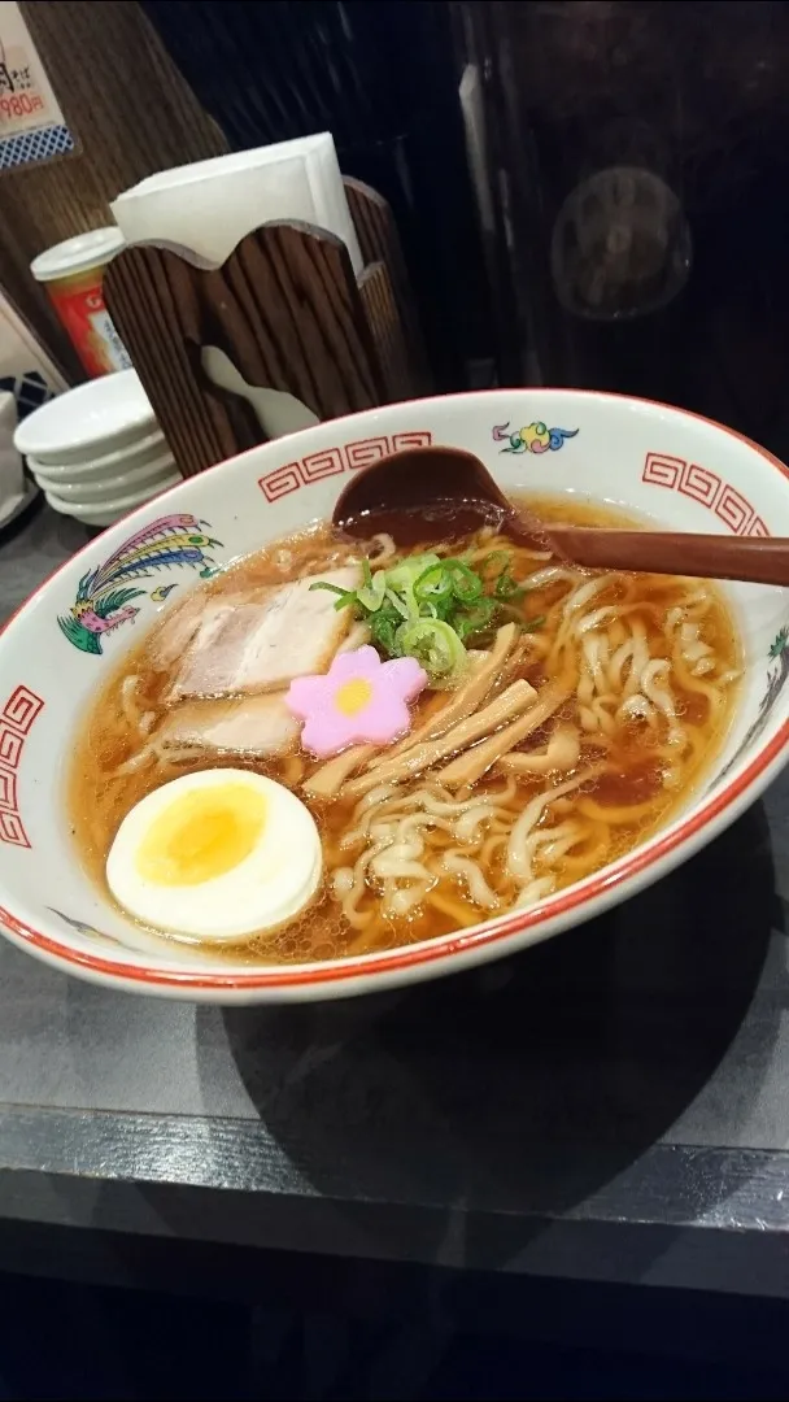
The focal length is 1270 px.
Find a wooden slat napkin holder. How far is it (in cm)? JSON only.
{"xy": [269, 329], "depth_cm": 49.7}
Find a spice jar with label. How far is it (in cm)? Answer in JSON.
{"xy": [84, 296], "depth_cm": 60.3}
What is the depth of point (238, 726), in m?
0.424
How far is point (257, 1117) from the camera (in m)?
0.351
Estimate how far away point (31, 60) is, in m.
0.580
